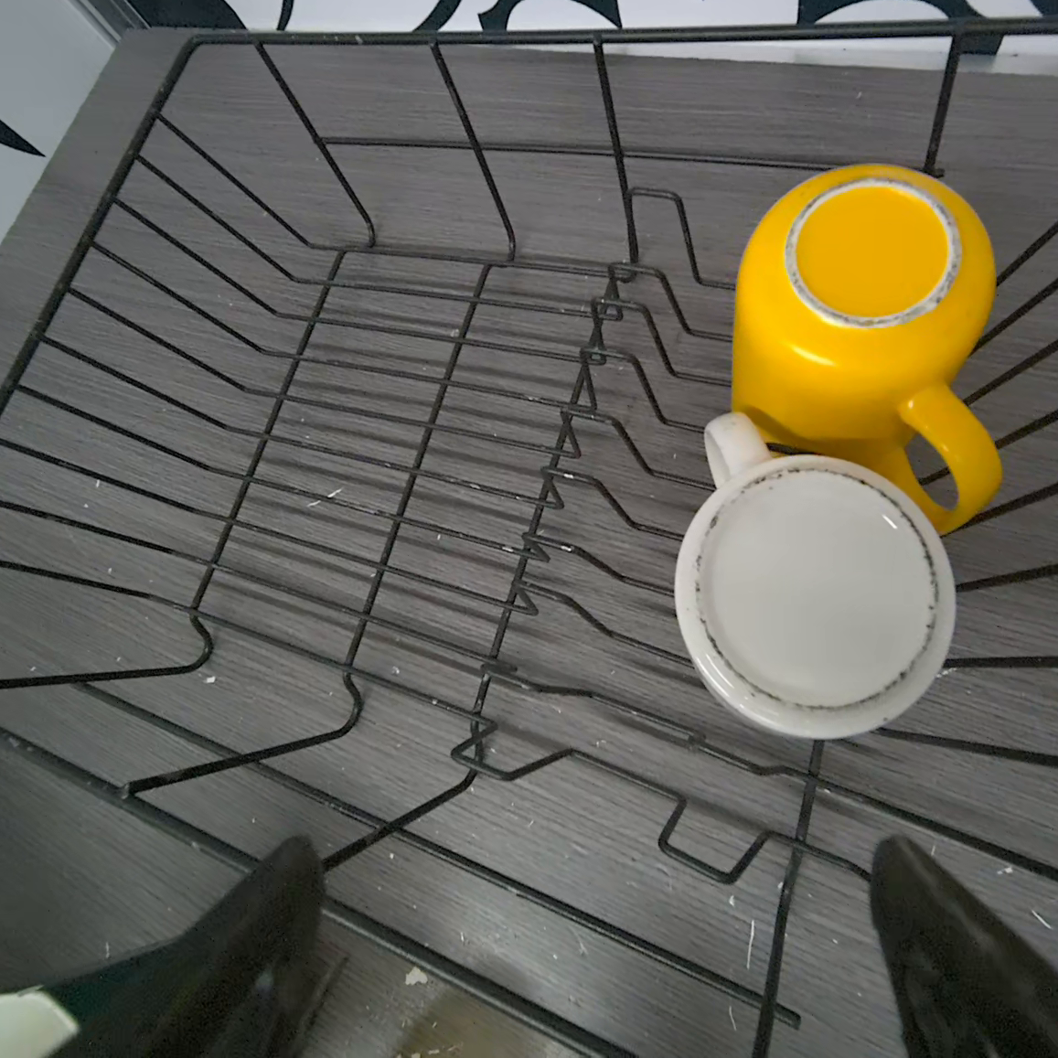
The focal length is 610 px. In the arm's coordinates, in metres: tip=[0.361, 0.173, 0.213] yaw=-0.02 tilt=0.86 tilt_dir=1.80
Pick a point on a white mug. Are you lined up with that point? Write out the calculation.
White mug: at (815, 593)
Where the gripper would land if it went straight down: (716, 795)
Offset right in the picture ≈ 0.044 m
Offset up in the picture ≈ 0.058 m
Picture right, in the arm's axes = (cos(yaw), sin(yaw)) = (cos(-0.02), sin(-0.02)) = (1.000, -0.020)
Picture up, in the arm's axes = (-sin(yaw), cos(yaw)) = (0.020, 1.000)
Move = offset right × picture right + offset up × picture up = 0.044 × (1.000, -0.020) + 0.058 × (0.020, 1.000) = (0.045, 0.057) m
New position = tip + move = (0.361, 0.173) + (0.045, 0.057) = (0.406, 0.230) m
Distance to move = √(0.045² + 0.057²) = 0.073 m
Lined up (within 0.02 m)? 0.073 ≥ 0.02, so no
